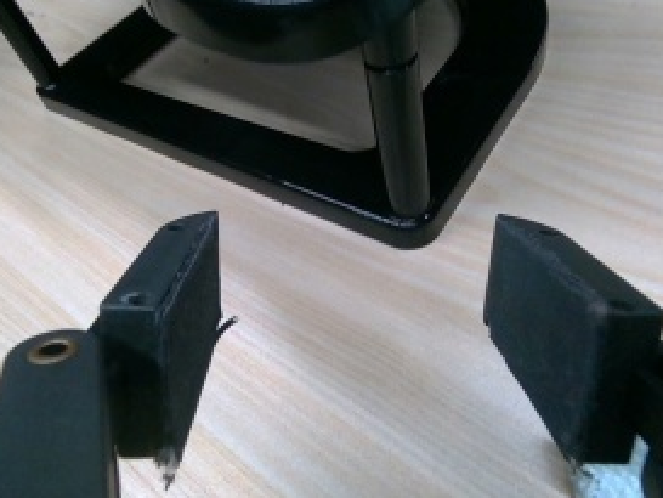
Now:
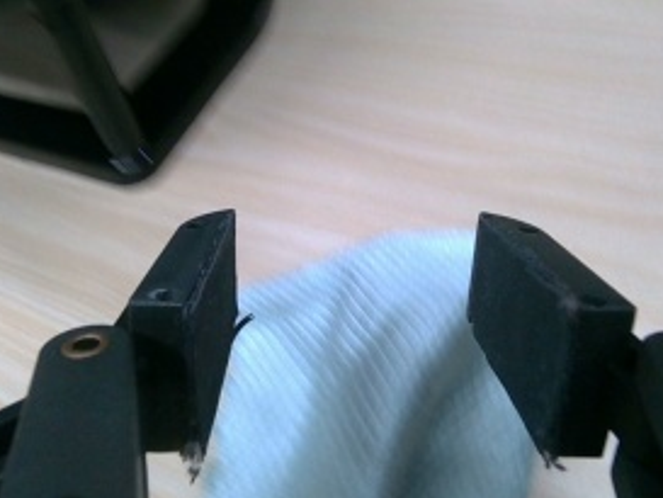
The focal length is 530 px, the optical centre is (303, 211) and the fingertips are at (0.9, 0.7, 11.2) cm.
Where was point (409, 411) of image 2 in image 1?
out of view
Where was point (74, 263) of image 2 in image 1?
[342, 329]
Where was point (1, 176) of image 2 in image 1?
[253, 214]
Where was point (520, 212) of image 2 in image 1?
out of view
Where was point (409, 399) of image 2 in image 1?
out of view
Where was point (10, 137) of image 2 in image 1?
[266, 173]
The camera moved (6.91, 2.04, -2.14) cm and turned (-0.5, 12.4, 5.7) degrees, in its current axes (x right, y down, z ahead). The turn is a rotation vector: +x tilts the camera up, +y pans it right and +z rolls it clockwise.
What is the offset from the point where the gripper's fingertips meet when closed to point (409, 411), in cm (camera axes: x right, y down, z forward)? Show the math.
Match in image 1: out of view, so can't triangulate
Depth by eye ≈ 14.6 cm
Right of the camera = (x - centre x) * depth / focal length = (409 - 303) * 14.6 / 530 = 2.9 cm
Down from the camera = (y - centre y) * depth / focal length = (411 - 211) * 14.6 / 530 = 5.5 cm
From the fingertips = (right, down, depth) - fingertips = (2.9, 5.5, 14.6) - (0.9, 0.7, 11.2) = (2.0, 4.8, 3.4) cm
Would the fingertips close on that exact spot? no
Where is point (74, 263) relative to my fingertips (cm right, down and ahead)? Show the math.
Match in image 1: (342, 329)
Lens distortion: small
Without the rotation = (342, 329) rotated by (0.5, -12.4, -5.7) degrees = (238, 326)
Shift in x = 238 - 74 = 164 px
Pixels from centre = 238 - 303 = -65 px
Depth = (focal length * move right - pixels from centre * move ahead) / shift = (530 * 6.91 - (-65) * (-2.14)) / 164 = (3662.3 - 139.1) / 164 = 3523.2 / 164 = 21.5 cm
Right of the camera = (x - centre x) * depth / focal length = (74 - 303) * 21.5 / 530 = -9.3 cm
Down from the camera = (y - centre y) * depth / focal length = (263 - 211) * 21.5 / 530 = 2.1 cm
From the fingertips = (right, down, depth) - fingertips = (-9.3, 2.1, 21.5) - (0.9, 0.7, 11.2) = (-10.2, 1.4, 10.3) cm
Would the fingertips close on that exact spot? no
